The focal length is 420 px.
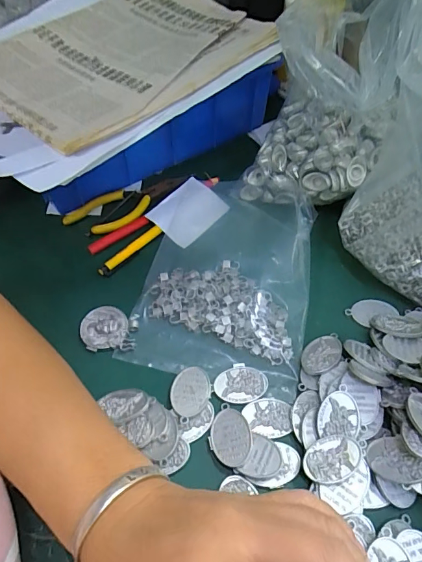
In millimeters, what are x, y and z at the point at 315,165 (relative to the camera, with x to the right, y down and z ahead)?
(96, -106, 380)

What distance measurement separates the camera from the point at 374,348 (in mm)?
336

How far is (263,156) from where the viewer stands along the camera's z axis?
42.0cm

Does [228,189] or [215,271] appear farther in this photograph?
[228,189]

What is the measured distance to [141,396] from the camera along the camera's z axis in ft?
1.019

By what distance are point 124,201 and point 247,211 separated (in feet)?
0.418

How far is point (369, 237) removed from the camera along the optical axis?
0.359 meters

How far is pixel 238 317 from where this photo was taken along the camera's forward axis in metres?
0.353

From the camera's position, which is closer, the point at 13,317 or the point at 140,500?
the point at 140,500

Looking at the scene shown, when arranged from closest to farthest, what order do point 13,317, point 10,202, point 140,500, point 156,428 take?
1. point 140,500
2. point 13,317
3. point 156,428
4. point 10,202

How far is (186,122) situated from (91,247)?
0.490ft

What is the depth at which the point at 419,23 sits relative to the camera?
0.935ft

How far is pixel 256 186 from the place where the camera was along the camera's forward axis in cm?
42.9

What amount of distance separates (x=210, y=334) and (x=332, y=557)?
213 millimetres

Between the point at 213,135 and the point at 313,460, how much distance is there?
356 millimetres

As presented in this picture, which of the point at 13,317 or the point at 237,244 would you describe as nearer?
the point at 13,317

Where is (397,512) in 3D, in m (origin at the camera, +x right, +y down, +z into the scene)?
(0.127, 0.158, 0.275)

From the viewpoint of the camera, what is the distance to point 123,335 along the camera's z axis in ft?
1.139

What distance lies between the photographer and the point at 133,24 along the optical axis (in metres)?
0.481

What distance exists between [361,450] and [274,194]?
25.4 centimetres

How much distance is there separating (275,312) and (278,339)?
0.087 ft

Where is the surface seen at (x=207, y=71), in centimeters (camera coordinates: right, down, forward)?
(-0.3, -20.1, 40.4)

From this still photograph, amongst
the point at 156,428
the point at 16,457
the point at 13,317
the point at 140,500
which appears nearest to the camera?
the point at 140,500
